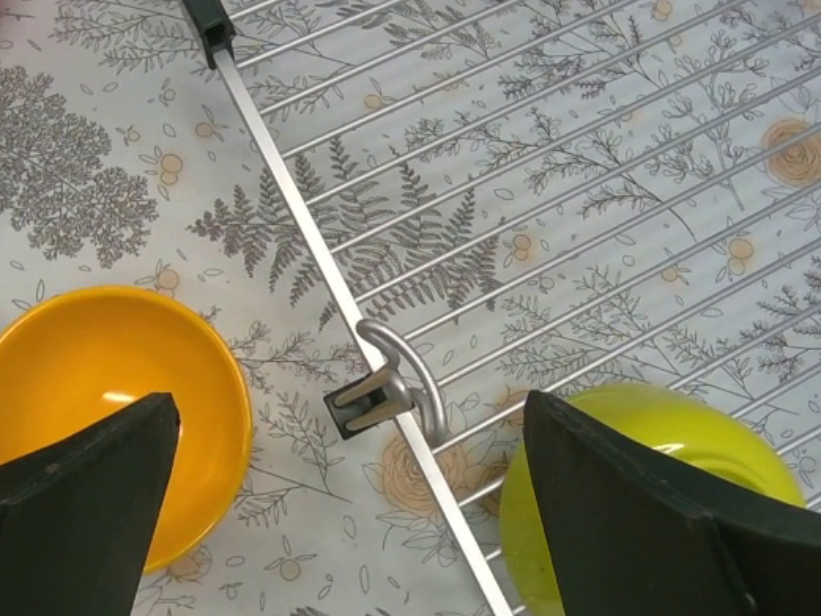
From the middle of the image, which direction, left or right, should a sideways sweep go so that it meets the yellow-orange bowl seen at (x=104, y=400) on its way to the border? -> left
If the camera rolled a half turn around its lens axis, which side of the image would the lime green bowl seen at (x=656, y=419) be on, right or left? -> left
